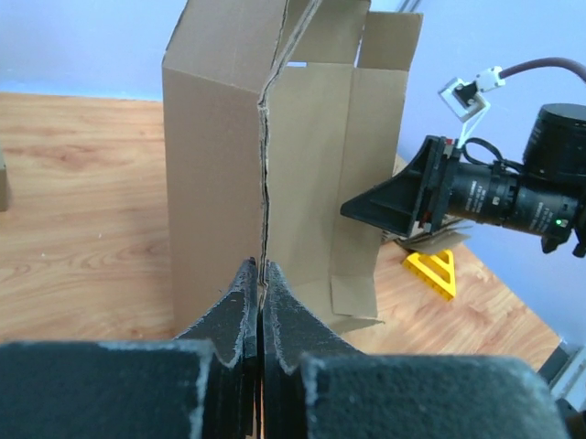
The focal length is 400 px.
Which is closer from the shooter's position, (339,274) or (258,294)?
(258,294)

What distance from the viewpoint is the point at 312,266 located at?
1.499 ft

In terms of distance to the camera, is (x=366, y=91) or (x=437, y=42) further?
(x=437, y=42)

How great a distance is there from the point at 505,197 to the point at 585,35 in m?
0.529

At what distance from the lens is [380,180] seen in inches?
17.12

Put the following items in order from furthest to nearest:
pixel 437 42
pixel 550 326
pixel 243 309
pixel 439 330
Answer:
pixel 437 42, pixel 550 326, pixel 439 330, pixel 243 309

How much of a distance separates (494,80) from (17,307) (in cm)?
47.9

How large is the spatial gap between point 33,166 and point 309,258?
35.8cm

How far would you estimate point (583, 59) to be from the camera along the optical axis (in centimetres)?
70.9

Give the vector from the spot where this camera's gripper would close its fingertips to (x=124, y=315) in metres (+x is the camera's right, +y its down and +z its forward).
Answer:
(-0.158, 0.078, 0.236)

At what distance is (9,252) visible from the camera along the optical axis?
1.227 ft

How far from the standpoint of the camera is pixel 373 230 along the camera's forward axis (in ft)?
1.507

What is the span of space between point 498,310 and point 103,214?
66.1 centimetres

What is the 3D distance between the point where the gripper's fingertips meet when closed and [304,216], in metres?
0.276

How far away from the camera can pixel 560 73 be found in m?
0.735

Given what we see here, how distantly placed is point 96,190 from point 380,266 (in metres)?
0.436

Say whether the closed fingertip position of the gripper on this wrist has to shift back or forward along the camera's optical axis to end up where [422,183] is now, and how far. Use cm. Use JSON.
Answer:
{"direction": "forward", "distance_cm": 23.7}

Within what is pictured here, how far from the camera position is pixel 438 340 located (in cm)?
58.1

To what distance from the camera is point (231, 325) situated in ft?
0.278

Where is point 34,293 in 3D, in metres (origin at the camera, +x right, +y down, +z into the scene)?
(-0.247, 0.070, 0.357)

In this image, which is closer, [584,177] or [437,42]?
[584,177]

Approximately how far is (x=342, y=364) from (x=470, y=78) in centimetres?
93.7

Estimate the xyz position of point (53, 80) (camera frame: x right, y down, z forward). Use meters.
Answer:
(-0.371, -0.215, 0.585)

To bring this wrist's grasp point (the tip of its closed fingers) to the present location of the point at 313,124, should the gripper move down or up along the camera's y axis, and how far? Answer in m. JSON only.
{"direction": "up", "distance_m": 0.111}

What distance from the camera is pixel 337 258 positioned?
0.470 meters

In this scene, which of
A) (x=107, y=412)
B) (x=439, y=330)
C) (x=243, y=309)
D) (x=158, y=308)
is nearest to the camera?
(x=107, y=412)

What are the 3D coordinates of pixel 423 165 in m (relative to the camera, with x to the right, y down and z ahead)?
(0.123, -0.052, 0.385)
